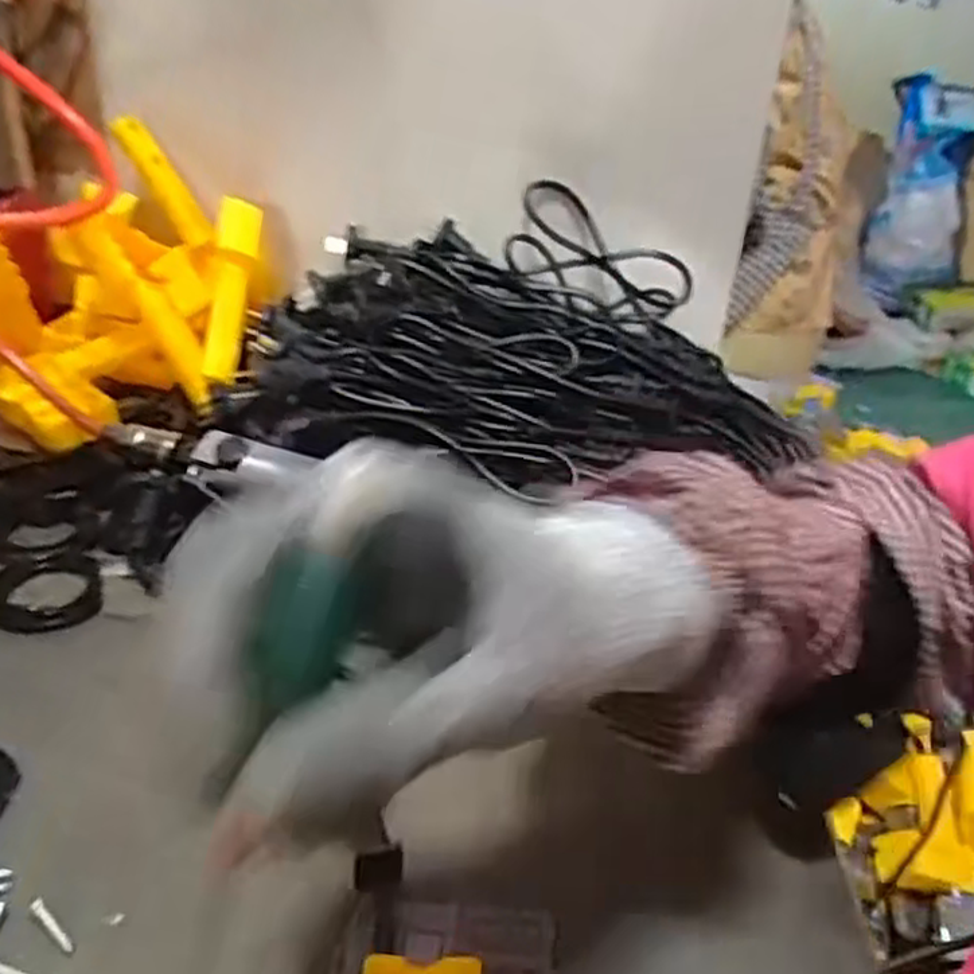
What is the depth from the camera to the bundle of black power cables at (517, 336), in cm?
64.8
